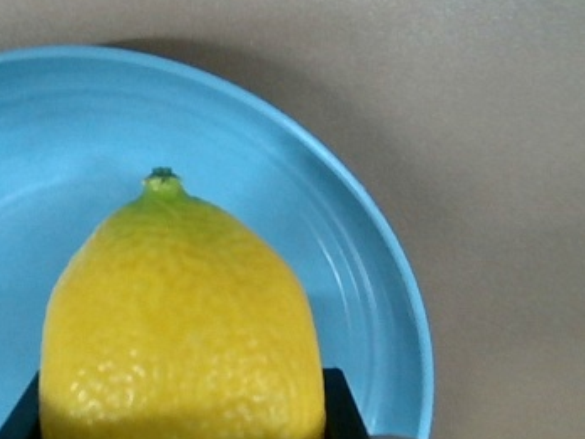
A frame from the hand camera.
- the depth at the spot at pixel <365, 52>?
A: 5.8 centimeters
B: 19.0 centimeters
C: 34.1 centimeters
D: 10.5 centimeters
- B
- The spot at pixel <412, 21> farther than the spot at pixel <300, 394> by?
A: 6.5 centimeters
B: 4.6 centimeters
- A
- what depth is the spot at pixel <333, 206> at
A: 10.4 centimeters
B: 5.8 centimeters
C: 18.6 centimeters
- C
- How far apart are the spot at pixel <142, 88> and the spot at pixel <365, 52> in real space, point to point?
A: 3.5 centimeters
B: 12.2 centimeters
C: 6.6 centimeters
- C
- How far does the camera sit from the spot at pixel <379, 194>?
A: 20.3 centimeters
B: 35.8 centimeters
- A
